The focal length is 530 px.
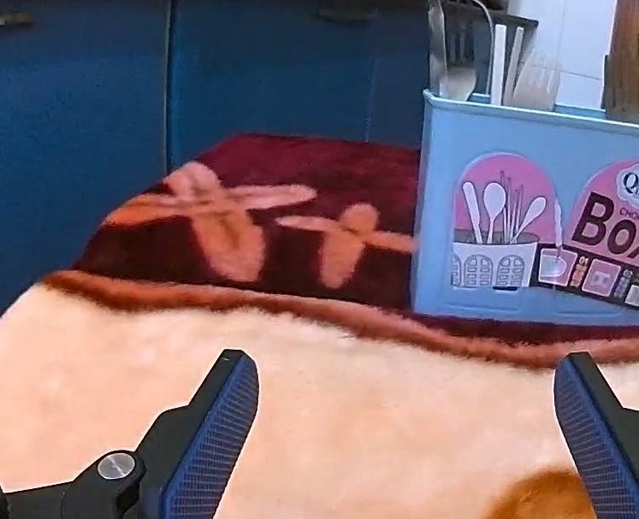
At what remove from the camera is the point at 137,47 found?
2.108 ft

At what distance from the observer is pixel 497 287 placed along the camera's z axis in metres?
0.260

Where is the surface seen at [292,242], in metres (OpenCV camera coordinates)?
(-0.017, -0.011, 0.332)

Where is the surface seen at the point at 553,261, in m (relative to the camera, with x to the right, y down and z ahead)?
(0.117, 0.002, 0.248)

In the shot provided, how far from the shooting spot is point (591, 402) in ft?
0.296

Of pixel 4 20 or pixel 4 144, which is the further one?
pixel 4 144

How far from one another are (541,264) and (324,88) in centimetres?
76.3

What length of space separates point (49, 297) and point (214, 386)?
19.6cm

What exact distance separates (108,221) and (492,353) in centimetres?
25.5

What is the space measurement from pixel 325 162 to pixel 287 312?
26.4 cm

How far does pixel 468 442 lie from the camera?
7.25 inches

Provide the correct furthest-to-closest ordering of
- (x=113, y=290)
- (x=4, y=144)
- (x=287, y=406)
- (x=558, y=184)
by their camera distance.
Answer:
(x=4, y=144) → (x=113, y=290) → (x=558, y=184) → (x=287, y=406)

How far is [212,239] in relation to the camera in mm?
331

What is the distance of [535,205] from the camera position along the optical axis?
0.239 meters

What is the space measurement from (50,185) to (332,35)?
0.554 m

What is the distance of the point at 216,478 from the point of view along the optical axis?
0.095 meters

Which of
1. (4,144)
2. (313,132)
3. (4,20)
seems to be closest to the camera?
(4,20)

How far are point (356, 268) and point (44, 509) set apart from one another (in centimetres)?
24.8

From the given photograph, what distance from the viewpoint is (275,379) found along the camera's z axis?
0.215 meters

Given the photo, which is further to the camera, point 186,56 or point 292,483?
point 186,56

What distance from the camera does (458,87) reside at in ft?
0.878

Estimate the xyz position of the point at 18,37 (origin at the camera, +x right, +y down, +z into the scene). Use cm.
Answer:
(-37.1, -24.9, 51.6)

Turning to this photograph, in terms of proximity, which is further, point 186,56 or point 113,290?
point 186,56
